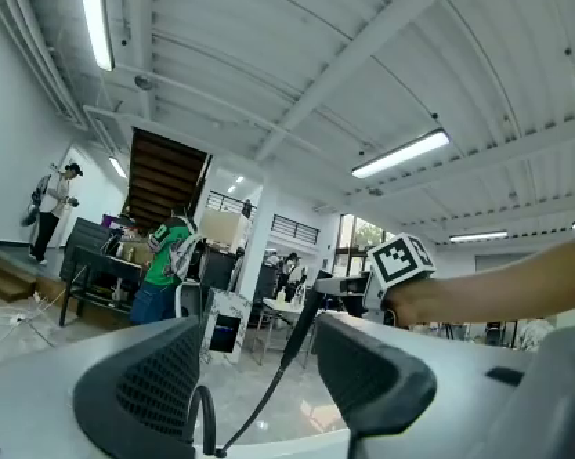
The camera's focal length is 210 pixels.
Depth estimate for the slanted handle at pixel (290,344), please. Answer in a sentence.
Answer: It's about 0.37 m away.
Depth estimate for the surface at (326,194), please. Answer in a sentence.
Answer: It's about 3.70 m away.
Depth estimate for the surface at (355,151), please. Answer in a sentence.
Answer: It's about 2.63 m away.
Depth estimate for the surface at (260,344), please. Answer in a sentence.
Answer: It's about 3.07 m away.
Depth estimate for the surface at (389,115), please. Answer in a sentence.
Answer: It's about 1.91 m away.
